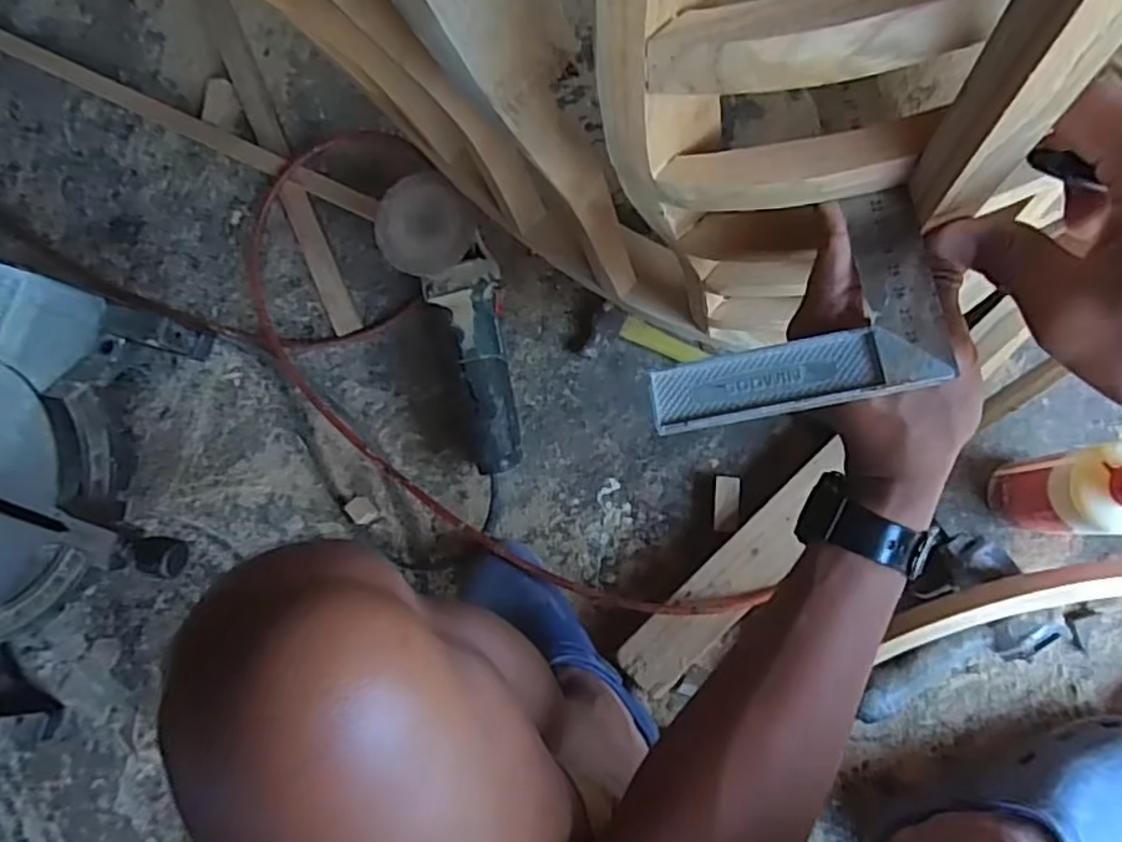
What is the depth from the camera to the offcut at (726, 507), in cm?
70.6
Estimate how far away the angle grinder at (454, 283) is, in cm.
71.6
